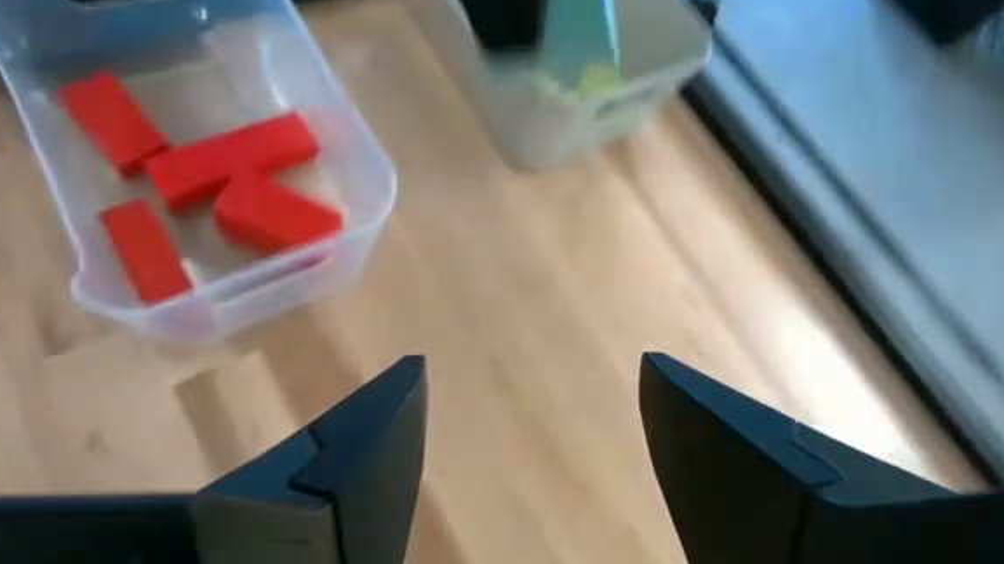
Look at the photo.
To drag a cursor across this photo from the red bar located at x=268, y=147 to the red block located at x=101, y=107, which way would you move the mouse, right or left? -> left
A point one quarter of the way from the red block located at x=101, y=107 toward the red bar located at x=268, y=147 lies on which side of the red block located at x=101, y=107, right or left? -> right
